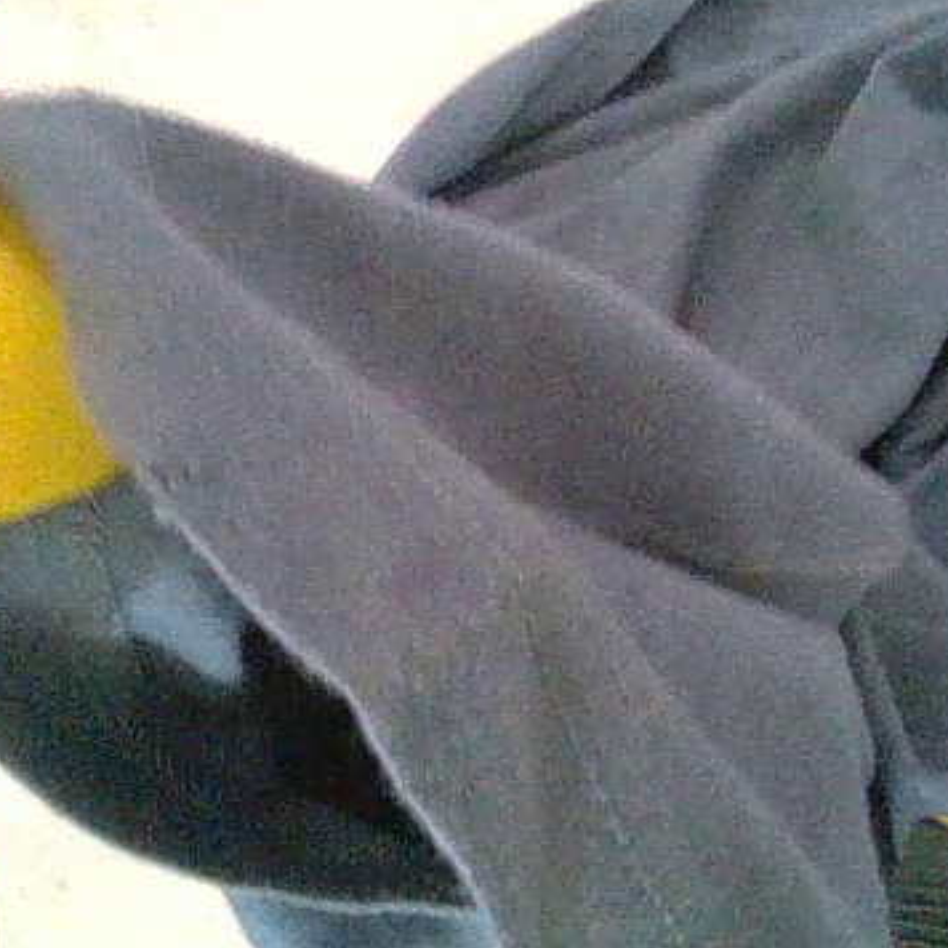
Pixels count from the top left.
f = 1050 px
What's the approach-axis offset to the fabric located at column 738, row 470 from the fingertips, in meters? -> 0.048 m ahead.
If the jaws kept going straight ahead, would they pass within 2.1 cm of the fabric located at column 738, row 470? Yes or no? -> No.
